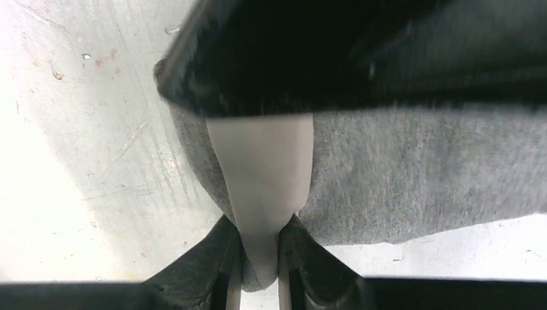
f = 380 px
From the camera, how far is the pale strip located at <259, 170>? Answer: 12.2 cm
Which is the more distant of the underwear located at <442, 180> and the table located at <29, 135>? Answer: The underwear
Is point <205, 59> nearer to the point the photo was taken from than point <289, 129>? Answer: Yes
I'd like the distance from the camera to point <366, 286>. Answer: 3.4 cm
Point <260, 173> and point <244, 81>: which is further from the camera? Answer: Point <260, 173>
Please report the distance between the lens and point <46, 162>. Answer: 12.9 cm
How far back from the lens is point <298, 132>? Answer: 12.4 cm
